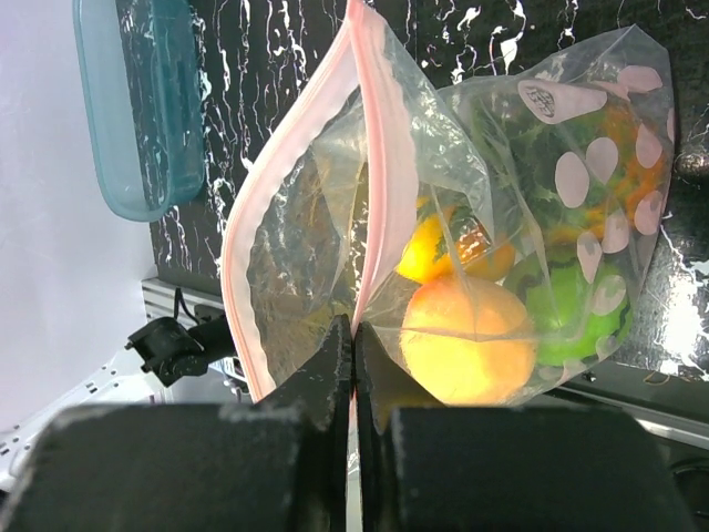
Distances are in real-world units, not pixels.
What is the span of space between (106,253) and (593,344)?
0.845 metres

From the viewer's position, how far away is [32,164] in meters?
0.717

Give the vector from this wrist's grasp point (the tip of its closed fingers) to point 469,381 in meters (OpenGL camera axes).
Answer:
(0.064, -0.043, -0.093)

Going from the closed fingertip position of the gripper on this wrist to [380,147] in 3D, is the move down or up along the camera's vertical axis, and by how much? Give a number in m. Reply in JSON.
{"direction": "up", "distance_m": 0.057}

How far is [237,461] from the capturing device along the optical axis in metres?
0.031

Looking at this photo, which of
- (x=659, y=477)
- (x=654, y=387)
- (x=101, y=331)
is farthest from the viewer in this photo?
(x=101, y=331)

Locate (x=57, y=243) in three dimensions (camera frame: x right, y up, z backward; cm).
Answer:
(-53.5, 4.9, -76.1)

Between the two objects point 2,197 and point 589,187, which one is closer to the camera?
point 589,187

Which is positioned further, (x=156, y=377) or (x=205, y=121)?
(x=205, y=121)

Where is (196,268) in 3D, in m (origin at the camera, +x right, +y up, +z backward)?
(-0.278, 0.003, -0.741)

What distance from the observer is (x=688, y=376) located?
0.325 meters

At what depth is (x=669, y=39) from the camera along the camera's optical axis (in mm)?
290

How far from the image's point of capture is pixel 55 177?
2.444 ft

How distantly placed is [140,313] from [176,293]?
0.621 feet

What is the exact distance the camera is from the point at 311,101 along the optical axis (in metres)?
0.152

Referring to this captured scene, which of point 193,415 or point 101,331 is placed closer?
point 193,415

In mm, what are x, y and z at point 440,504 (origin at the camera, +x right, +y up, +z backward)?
(6, -16, -30)

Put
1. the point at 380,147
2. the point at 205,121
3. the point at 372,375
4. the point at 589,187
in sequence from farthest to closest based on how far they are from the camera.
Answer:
the point at 205,121, the point at 589,187, the point at 380,147, the point at 372,375

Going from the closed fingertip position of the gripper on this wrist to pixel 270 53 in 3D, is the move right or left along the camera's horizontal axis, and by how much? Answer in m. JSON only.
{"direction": "left", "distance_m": 0.106}

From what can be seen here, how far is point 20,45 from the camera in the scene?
68.4 cm

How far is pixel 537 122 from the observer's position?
23.2 cm

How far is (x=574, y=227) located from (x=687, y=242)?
0.425 ft

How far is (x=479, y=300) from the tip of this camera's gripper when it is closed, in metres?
0.117

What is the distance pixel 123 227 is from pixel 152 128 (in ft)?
0.732

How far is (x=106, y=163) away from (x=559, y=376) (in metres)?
0.770

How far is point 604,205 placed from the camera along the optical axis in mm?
253

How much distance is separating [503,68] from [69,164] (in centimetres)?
74.6
